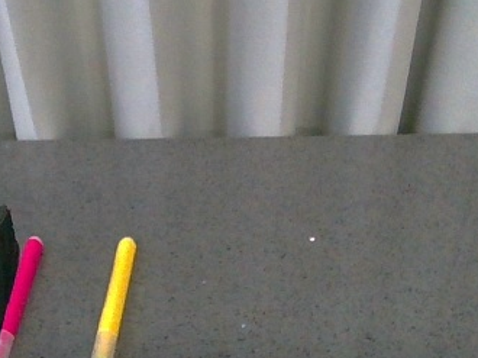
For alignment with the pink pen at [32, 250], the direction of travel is left.
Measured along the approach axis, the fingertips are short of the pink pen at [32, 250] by 287 millimeters.
